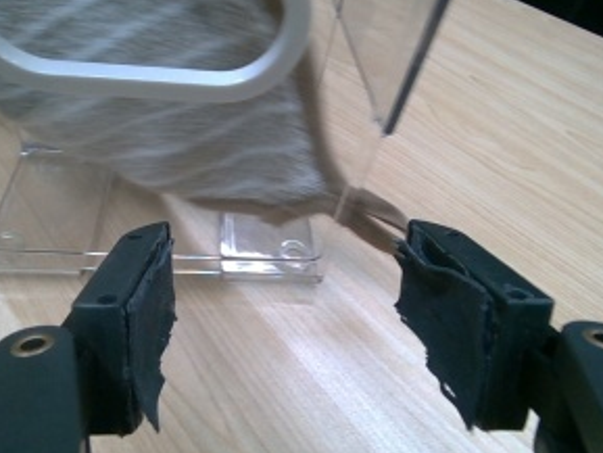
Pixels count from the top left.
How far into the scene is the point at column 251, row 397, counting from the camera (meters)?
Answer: Close to 0.16m.
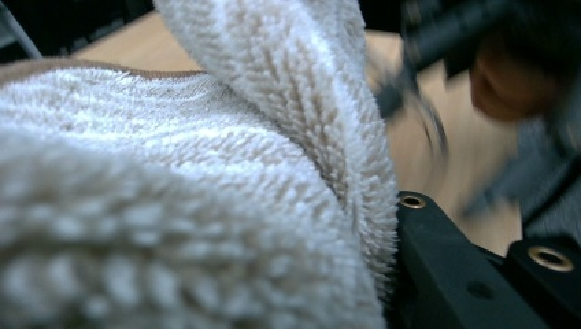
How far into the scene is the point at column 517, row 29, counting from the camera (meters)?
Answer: Close to 0.14m.
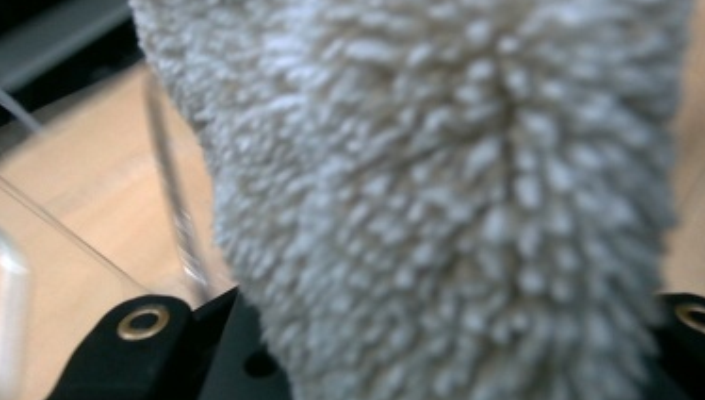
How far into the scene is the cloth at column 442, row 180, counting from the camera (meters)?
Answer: Close to 0.06m.
